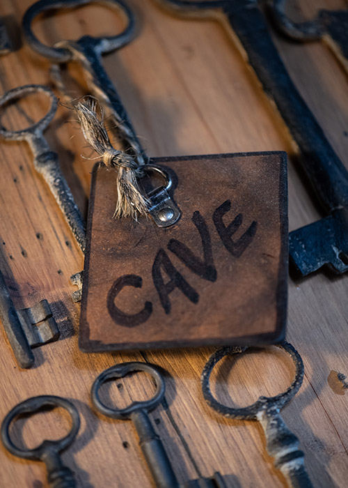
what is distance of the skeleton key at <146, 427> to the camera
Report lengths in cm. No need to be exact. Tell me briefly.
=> Approximately 24 cm.
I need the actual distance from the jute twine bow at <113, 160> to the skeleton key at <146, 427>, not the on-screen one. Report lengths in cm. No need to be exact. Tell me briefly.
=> It's about 9 cm.
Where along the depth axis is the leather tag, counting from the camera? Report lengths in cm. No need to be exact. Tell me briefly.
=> It's about 25 cm away.
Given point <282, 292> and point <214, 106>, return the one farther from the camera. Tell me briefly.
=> Farther: point <214, 106>
